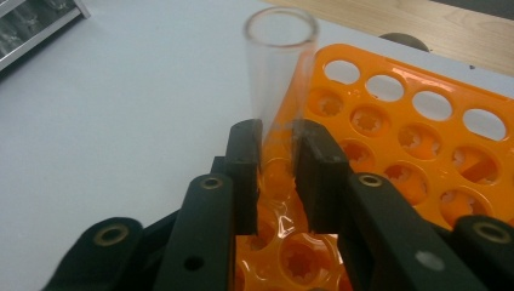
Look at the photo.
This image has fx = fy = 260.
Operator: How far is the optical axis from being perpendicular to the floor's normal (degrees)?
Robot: 62°.
